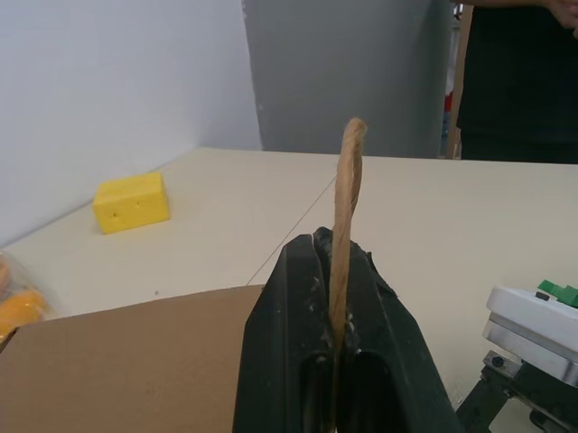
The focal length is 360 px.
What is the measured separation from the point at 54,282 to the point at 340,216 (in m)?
0.470

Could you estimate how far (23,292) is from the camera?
14.33 inches

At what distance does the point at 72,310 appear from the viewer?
1.235 feet

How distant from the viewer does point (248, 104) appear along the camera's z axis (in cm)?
109.3

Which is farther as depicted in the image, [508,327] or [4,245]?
[4,245]

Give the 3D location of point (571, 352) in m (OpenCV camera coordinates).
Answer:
(0.115, 0.055, 0.143)

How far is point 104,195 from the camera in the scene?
54.8 centimetres

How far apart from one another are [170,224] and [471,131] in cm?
76.1

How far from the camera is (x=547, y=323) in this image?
0.148 metres

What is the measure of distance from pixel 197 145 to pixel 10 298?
0.602 meters

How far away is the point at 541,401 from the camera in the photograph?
0.516 feet

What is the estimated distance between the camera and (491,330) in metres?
0.172

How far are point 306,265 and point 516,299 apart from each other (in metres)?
0.135

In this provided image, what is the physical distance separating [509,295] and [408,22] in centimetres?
93.2

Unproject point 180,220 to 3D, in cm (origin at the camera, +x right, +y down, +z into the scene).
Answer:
(-16.5, 0.3, 54.1)

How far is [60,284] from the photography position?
42.3cm

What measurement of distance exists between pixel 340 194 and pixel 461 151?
0.946m

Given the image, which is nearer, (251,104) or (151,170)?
(151,170)

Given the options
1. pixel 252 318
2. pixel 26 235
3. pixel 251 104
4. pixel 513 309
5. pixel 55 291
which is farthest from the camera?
pixel 251 104

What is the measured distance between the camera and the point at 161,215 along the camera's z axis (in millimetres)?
547

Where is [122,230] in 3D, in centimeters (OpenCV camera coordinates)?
(-25.1, 1.8, 53.5)

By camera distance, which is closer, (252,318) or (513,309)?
(252,318)

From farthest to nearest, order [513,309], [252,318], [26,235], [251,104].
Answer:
[251,104]
[26,235]
[513,309]
[252,318]
